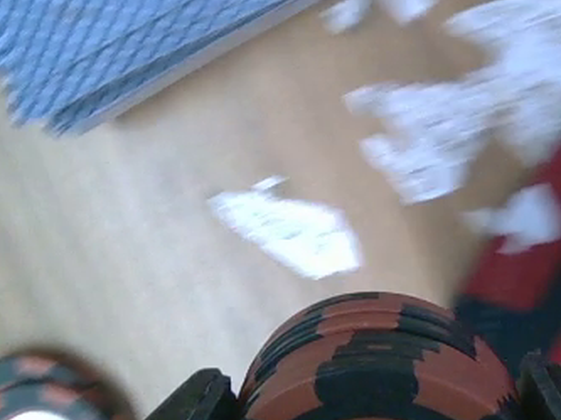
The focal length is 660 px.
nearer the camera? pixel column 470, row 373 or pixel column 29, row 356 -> Pixel column 470, row 373
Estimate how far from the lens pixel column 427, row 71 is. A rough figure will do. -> Approximately 0.15 metres
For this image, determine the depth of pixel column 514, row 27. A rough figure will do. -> Approximately 0.14 metres
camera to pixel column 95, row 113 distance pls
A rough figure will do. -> Approximately 0.15 metres
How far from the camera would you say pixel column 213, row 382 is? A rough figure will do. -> Approximately 0.09 metres
